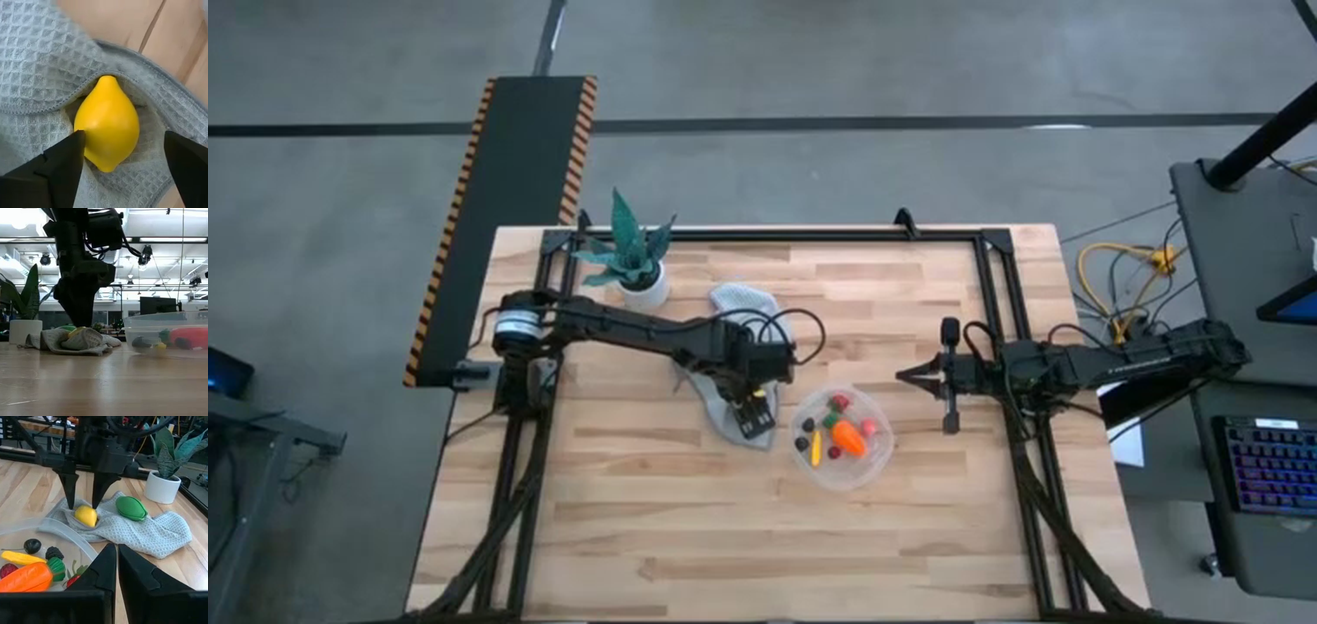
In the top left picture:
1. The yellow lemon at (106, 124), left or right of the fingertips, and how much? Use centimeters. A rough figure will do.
left: 1 cm
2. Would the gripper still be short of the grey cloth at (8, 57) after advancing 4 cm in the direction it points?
no
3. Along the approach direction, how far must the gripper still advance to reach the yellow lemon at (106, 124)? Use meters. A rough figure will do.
0.01 m
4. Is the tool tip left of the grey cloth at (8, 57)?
no
